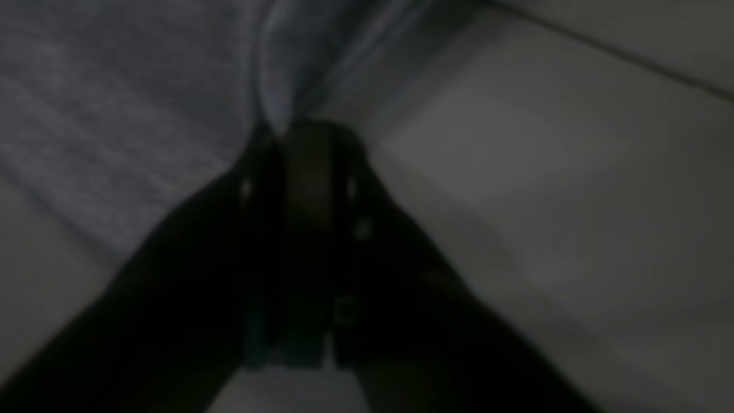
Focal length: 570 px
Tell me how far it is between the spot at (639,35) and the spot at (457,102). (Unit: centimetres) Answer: 2.9
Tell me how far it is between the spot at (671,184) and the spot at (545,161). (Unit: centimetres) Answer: 1.9
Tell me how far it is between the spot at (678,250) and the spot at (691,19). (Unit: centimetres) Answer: 3.8
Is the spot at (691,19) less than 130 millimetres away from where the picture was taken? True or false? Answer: true
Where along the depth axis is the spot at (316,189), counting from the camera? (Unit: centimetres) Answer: 9.3
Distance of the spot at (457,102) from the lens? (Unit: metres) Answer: 0.103
